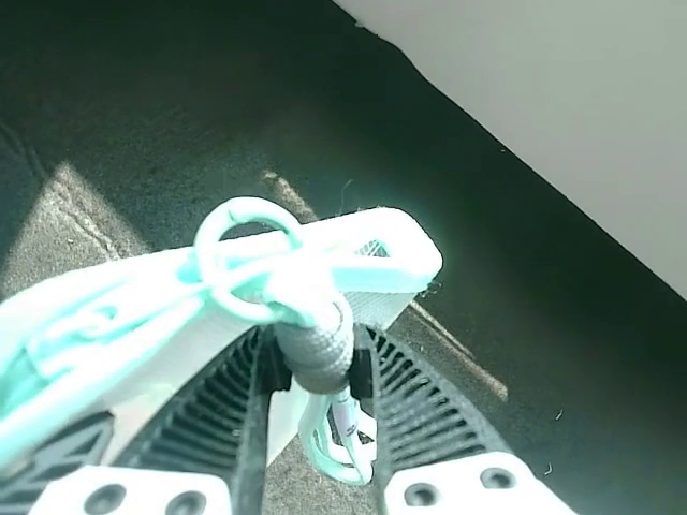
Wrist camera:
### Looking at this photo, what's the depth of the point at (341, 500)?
29 cm

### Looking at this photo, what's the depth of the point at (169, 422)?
9 cm

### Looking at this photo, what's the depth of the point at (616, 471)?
33 cm

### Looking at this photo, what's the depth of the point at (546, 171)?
42 cm

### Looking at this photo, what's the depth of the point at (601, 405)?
35 cm

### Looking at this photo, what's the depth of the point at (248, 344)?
11 cm

